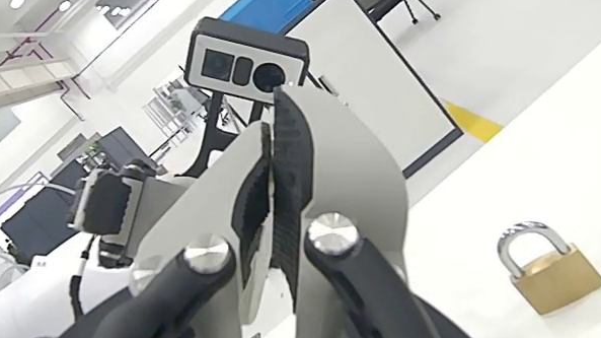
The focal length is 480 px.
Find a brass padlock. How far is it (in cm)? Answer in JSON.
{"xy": [561, 276], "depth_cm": 28.8}
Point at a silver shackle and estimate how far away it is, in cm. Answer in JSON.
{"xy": [517, 231], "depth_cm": 29.3}
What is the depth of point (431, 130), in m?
2.222
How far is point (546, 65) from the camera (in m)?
2.154
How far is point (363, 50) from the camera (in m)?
2.156
